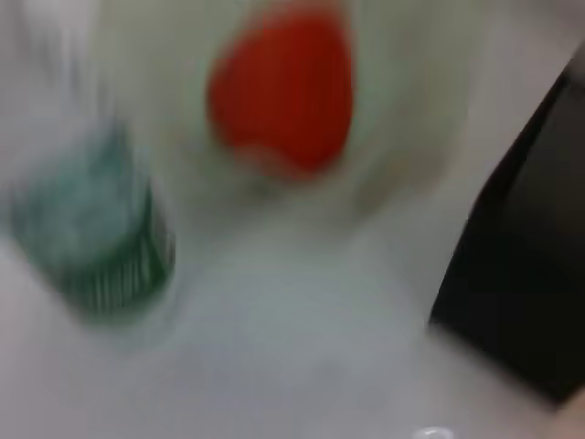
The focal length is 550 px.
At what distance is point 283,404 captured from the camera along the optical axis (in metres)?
0.27

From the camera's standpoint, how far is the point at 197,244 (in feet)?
1.00

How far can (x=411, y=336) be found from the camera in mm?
278

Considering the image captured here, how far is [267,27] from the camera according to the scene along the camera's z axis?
0.879ft

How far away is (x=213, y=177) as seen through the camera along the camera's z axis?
1.059 ft

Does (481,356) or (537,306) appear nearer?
(537,306)

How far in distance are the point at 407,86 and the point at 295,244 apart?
118mm

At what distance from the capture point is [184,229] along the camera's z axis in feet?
1.01

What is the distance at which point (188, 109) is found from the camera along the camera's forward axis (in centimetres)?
33.7

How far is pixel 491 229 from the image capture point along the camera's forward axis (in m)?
0.20

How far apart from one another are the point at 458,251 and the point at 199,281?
0.451 ft

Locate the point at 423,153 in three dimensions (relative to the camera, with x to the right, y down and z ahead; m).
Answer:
(0.073, -0.040, 0.325)

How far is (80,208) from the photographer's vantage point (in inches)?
7.39

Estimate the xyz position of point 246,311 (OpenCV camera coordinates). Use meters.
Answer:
(-0.027, 0.047, 0.287)

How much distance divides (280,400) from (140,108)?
0.635ft

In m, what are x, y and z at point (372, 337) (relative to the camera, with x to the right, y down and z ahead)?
(0.037, 0.059, 0.278)

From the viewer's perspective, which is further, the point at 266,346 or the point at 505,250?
the point at 266,346

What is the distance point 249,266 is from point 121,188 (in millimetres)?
113

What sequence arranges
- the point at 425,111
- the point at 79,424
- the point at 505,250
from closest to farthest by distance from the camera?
the point at 505,250 → the point at 79,424 → the point at 425,111

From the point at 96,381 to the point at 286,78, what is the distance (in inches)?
6.93

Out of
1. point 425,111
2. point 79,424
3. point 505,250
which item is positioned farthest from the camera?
point 425,111

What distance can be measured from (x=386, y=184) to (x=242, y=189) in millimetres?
83
